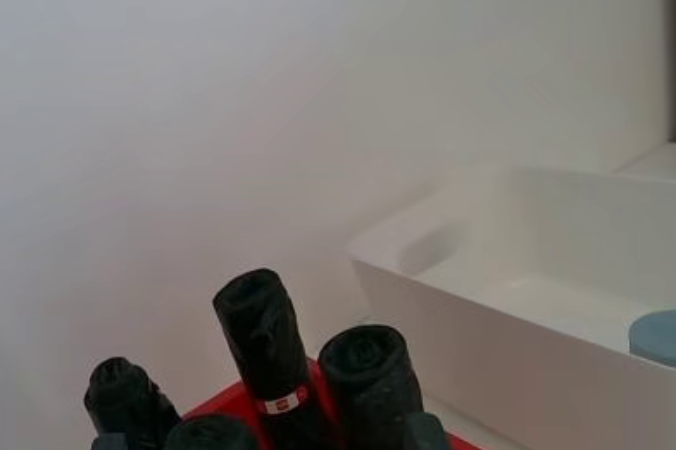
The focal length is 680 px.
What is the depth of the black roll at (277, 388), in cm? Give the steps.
Physical size: about 3.7 cm
Edge pixels: (252, 398), (309, 376)
Size in pixels = sqrt((309 - 252)^2 + (398 - 376)^2) = 61 px
Depth = focal length * physical size / size in pixels = 680 * 3.7 / 61 = 41.2 cm
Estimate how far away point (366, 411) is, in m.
0.298
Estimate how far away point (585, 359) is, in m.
0.352
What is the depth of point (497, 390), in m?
0.434
